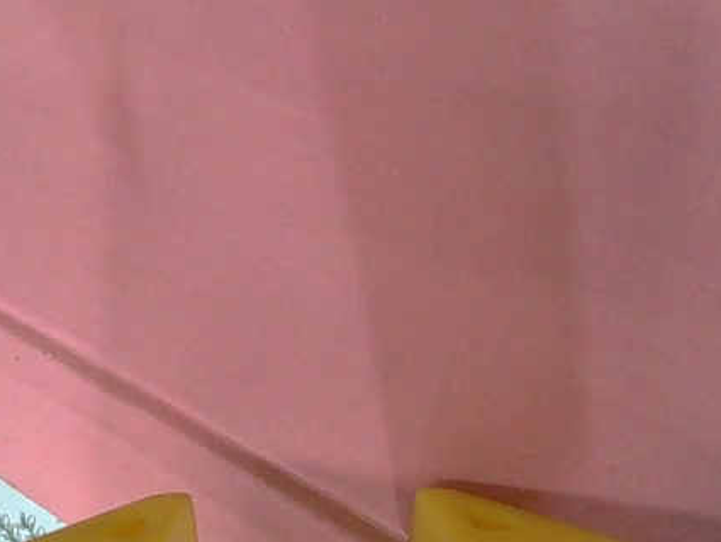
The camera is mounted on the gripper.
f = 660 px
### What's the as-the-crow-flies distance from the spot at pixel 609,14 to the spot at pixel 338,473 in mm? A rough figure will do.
68

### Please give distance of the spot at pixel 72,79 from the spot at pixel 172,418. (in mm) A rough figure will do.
56

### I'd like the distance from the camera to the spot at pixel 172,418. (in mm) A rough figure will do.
103

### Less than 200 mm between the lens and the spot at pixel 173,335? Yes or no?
yes

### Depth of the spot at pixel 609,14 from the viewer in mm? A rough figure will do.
77

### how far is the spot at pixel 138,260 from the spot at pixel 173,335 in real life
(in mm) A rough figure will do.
13

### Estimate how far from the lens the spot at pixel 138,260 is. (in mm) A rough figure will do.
101

